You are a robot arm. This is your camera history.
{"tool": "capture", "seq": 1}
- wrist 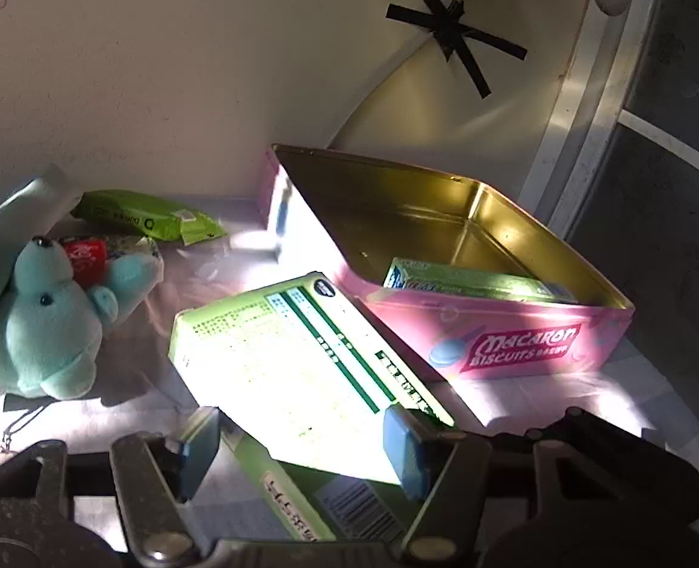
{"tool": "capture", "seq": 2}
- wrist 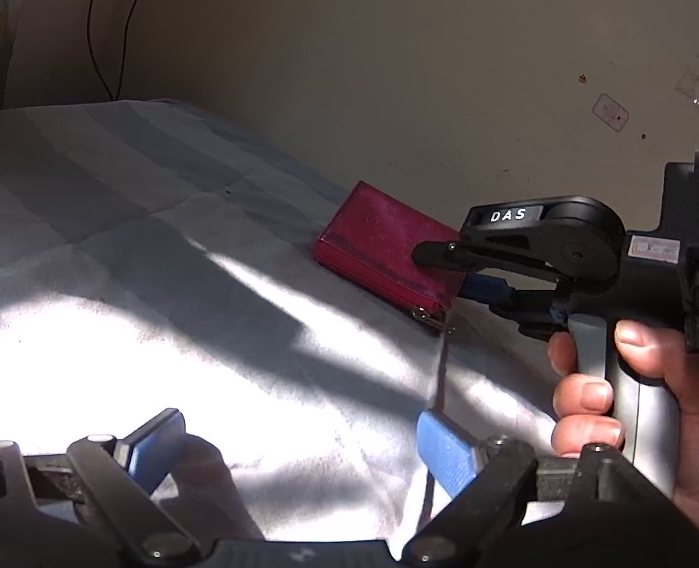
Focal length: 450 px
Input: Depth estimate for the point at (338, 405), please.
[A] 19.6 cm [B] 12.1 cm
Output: A
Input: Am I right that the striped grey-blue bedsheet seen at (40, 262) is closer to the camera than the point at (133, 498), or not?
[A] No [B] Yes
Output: A
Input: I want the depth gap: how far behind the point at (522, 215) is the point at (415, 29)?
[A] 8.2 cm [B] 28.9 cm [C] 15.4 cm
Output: C
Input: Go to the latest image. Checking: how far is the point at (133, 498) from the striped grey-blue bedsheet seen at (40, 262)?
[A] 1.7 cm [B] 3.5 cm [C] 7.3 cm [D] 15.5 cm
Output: D
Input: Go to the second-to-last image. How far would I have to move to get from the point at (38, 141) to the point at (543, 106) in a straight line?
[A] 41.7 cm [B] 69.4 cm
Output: B
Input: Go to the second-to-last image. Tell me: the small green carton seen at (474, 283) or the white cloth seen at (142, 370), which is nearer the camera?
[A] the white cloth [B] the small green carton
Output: A
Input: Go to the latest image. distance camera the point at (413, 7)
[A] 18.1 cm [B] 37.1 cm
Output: B
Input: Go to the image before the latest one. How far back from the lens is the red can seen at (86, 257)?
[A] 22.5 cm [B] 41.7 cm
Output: A
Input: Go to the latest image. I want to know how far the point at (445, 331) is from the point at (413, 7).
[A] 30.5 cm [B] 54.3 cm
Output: A
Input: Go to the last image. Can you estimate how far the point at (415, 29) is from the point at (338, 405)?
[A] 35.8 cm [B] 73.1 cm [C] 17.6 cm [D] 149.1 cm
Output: A
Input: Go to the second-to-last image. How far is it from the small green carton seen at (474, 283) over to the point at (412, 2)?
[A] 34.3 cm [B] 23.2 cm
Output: A
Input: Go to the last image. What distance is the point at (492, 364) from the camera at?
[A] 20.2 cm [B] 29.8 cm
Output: B
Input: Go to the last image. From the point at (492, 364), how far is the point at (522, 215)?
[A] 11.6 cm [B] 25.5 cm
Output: A
